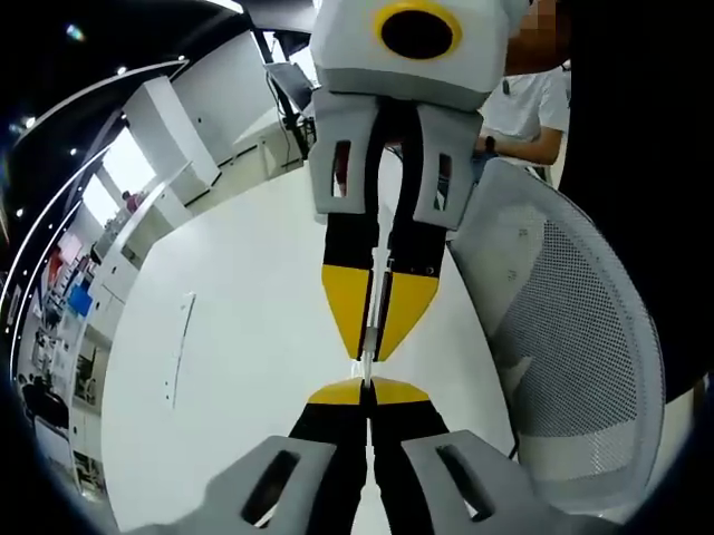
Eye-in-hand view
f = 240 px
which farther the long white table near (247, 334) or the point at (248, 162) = the point at (248, 162)
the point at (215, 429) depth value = 0.26m
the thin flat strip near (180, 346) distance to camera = 0.39m
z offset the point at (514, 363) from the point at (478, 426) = 0.04m
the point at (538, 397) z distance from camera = 0.19m
